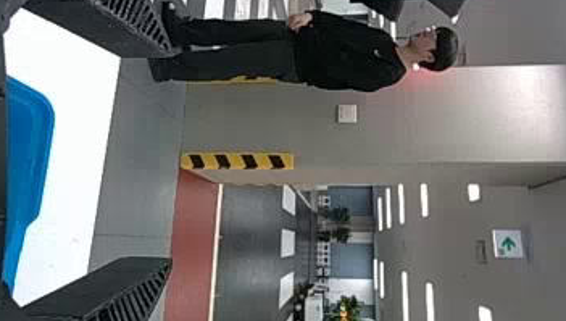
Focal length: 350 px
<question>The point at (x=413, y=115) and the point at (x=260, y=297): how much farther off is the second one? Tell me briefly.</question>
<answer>by 2.67 meters</answer>
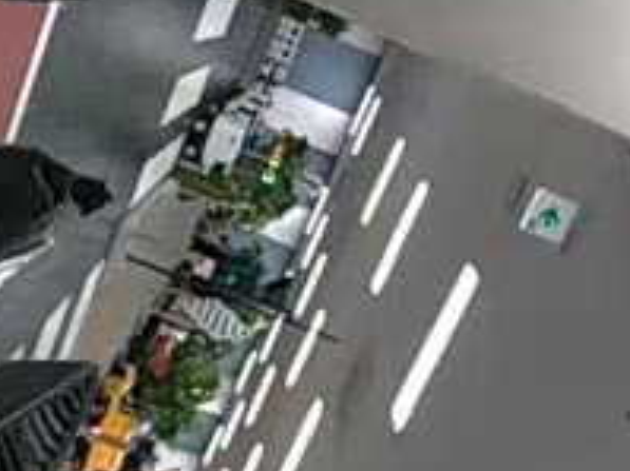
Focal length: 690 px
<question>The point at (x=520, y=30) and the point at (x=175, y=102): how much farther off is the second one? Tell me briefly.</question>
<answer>by 4.95 meters</answer>
